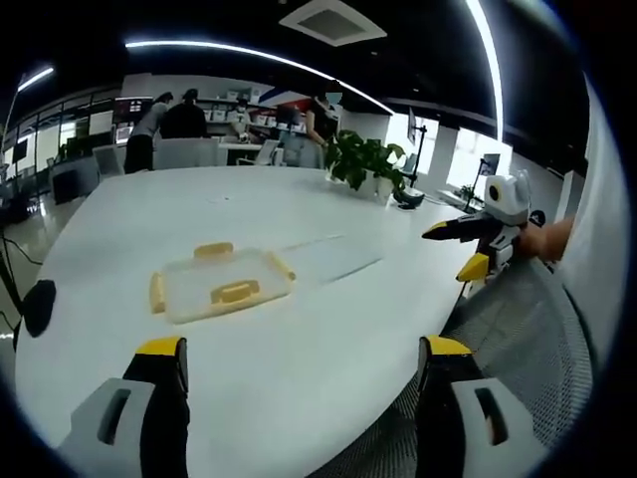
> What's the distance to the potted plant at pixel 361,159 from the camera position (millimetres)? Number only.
804
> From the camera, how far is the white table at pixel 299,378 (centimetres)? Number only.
16.9
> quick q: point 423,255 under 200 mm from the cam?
nope
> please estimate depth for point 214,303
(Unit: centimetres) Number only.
21.7
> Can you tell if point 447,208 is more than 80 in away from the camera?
nope
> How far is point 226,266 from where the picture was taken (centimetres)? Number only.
29.9
